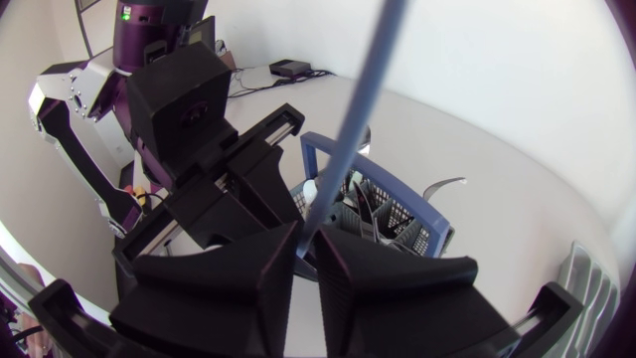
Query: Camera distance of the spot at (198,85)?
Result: It's about 0.079 m away.
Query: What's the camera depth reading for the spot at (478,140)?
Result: That's 0.527 m.
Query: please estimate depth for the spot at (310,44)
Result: About 1.035 m.
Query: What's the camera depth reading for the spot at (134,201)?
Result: Maybe 0.361 m.
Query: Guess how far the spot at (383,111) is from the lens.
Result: I'd say 0.705 m.
